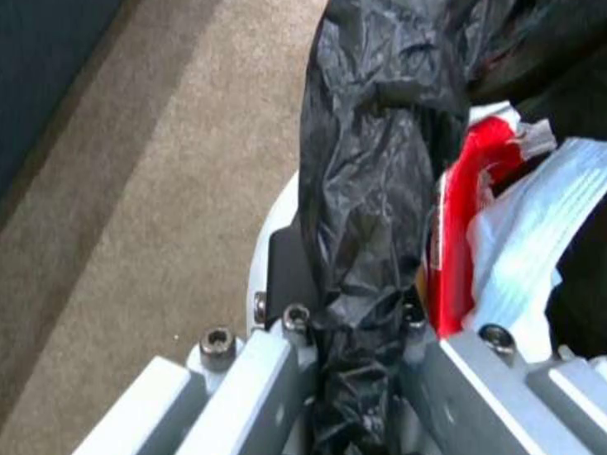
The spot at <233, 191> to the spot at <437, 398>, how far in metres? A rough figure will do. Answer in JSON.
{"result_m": 0.50}
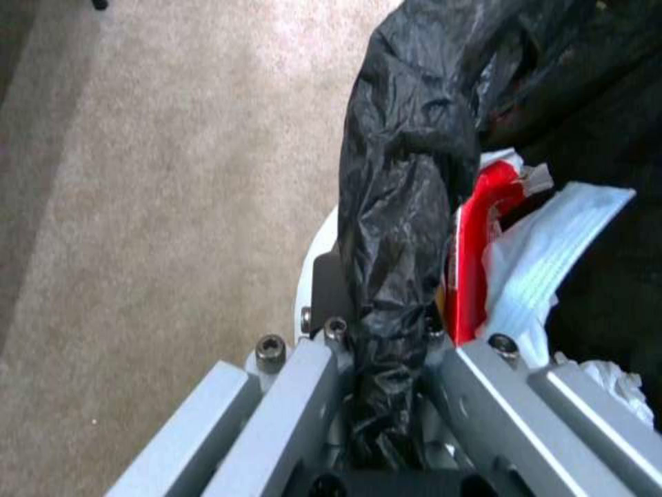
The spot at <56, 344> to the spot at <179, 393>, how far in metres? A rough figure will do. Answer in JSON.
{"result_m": 0.19}
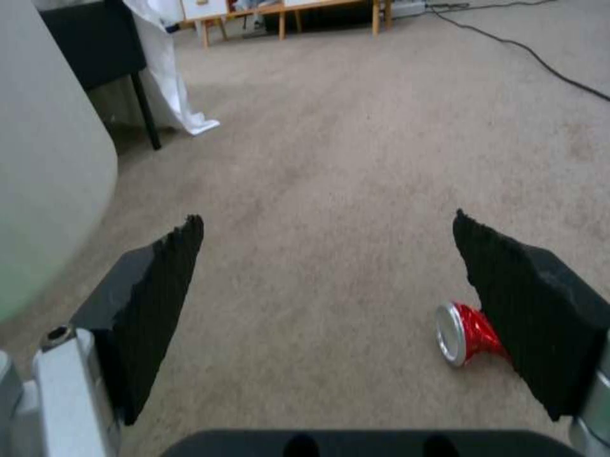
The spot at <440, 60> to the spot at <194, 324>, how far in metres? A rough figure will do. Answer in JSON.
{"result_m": 1.19}
